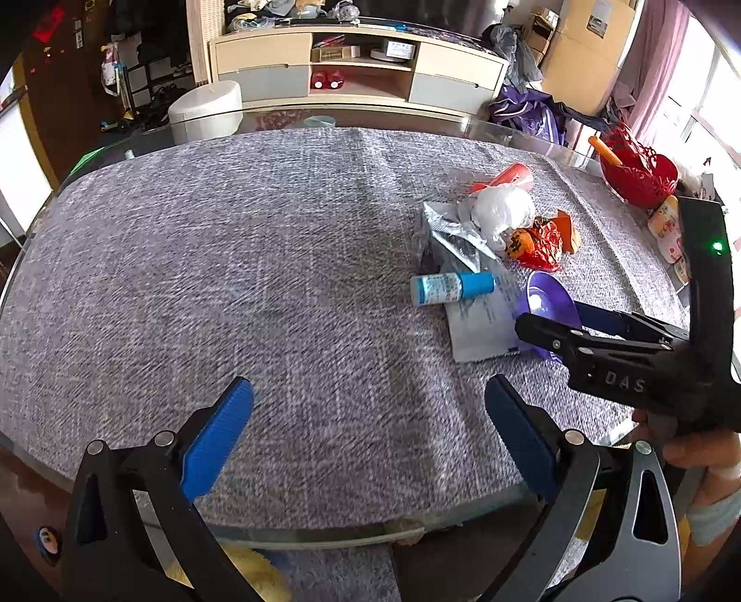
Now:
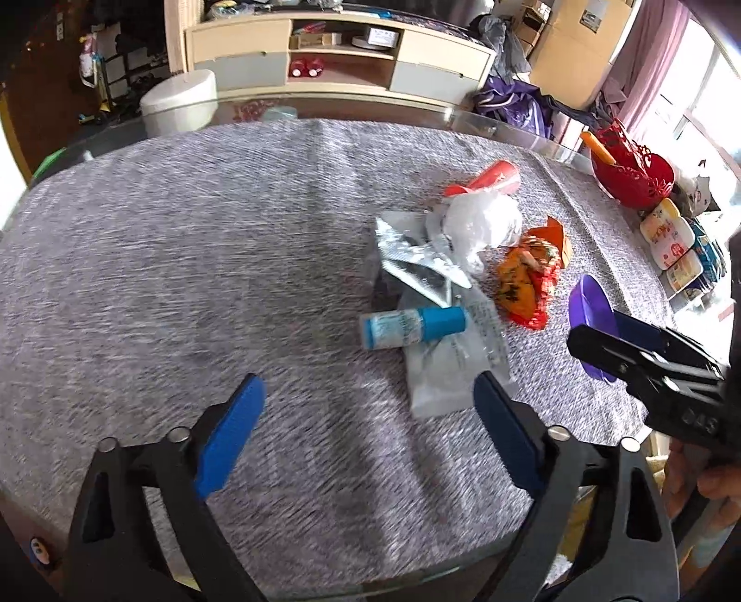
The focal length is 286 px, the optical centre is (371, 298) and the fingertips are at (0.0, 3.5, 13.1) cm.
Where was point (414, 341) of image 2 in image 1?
[454, 298]
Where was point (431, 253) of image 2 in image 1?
[465, 231]
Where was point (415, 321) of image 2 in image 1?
[455, 281]
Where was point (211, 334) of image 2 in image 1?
[282, 295]
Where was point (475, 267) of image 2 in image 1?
[498, 245]
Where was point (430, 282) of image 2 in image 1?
[464, 253]
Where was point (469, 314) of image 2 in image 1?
[496, 282]
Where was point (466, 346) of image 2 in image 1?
[494, 307]
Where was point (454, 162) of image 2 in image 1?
[476, 166]
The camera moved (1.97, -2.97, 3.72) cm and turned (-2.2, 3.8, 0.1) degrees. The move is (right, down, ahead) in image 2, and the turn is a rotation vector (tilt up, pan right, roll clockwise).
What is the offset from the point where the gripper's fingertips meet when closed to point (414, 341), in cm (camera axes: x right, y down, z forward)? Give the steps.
Same point in image 1: (454, 298)
Lens distortion: small
Without the rotation = (454, 298) rotated by (2.2, -3.8, -0.1) degrees = (434, 287)
Disparity in y = 287 − 341 = -54 px
Pixels from centre = 287 − 298 = -11 px
Depth = (focal length × move down − pixels from centre × move ahead) ÷ disparity = (286 × (-2.97) − (-11) × 3.72) ÷ (-54) = (-849.42 − (-40.92)) ÷ (-54) = -808.5 ÷ (-54) = 15.0 cm
Right of the camera = (x − centre x) × depth ÷ focal length = (414 − 371) × 15.0 ÷ 286 = 2.3 cm
Down from the camera = (y − centre y) × depth ÷ focal length = (341 − 298) × 15.0 ÷ 286 = 2.3 cm
From the fingertips = (right, down, depth) − fingertips = (2.3, 2.3, 15.0) − (0.0, 3.5, 13.1) = (2.3, -1.2, 1.9) cm
Would the fingertips close on that exact spot? no
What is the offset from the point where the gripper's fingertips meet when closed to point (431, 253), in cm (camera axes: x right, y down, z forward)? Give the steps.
Same point in image 1: (465, 231)
Lens distortion: too large to triangulate
Estimated depth ≈ 14.6 cm
Right of the camera = (x − centre x) × depth ÷ focal length = (431 − 371) × 14.6 ÷ 286 = 3.1 cm
Down from the camera = (y − centre y) × depth ÷ focal length = (253 − 298) × 14.6 ÷ 286 = -2.3 cm
From the fingertips = (right, down, depth) − fingertips = (3.1, -2.3, 14.6) − (0.0, 3.5, 13.1) = (3.1, -5.8, 1.5) cm
Would the fingertips close on that exact spot? no
